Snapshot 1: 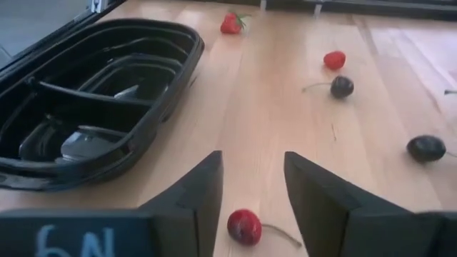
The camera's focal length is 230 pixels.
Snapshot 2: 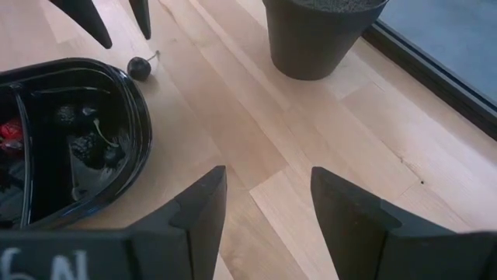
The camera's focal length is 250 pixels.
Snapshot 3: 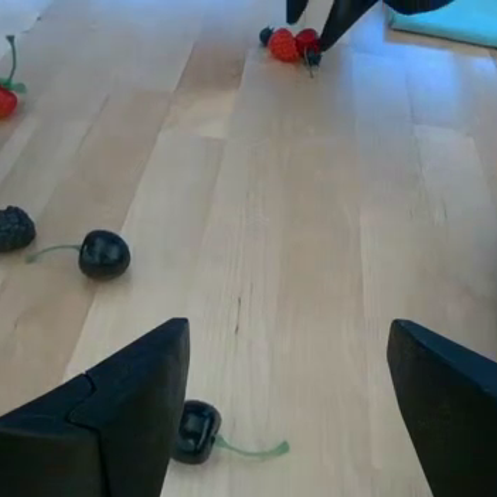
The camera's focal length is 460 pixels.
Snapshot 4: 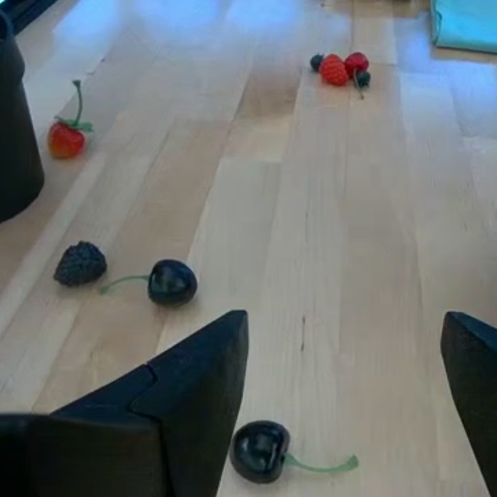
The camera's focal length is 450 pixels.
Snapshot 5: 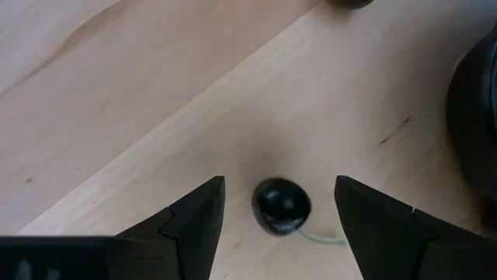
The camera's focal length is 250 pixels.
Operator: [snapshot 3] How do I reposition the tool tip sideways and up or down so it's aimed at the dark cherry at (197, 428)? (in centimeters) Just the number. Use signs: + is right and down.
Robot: (-3.1, 6.8)
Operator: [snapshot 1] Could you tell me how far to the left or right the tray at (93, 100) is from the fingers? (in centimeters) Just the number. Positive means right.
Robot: -13.3
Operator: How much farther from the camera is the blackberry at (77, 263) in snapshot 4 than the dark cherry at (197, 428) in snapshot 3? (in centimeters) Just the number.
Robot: 6.1
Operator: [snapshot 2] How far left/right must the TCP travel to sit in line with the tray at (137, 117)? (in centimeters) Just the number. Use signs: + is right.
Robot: -10.2
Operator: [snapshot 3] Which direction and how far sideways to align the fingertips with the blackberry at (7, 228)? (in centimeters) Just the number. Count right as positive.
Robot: -13.5
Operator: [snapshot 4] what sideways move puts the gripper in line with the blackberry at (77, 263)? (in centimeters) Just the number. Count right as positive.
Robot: -13.5
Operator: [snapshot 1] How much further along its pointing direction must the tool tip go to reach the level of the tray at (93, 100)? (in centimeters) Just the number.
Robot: 10.8
